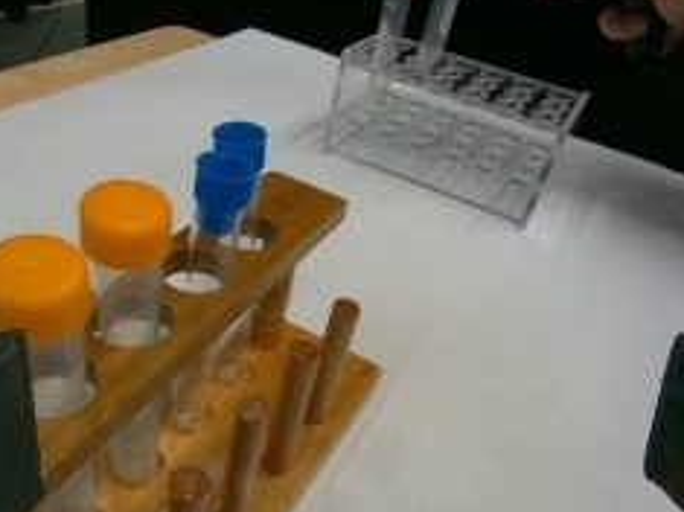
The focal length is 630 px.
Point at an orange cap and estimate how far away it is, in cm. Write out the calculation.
Position in the image: (36, 295)
Endpoints: (34, 237), (34, 341)
Apparent size = 341 − 237 = 104 px
Real size ≈ 2.1 cm
Distance = focal length × real size / apparent size = 630 × 2.1 / 104 = 12.7 cm
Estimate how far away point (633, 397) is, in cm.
30.9
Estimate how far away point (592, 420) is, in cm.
29.3
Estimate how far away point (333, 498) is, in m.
0.241
